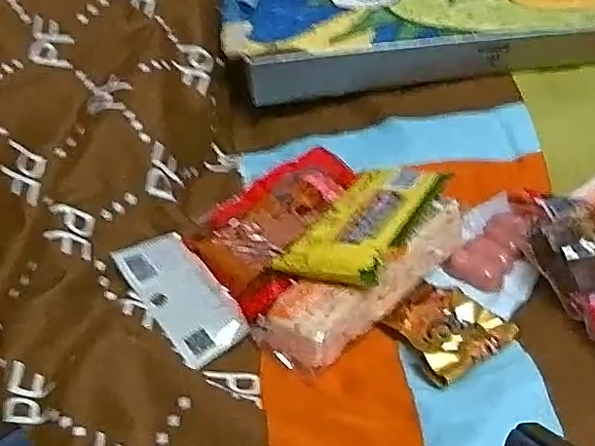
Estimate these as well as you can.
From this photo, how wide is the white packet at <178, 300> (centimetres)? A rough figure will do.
4
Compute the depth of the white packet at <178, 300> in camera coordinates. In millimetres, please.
352
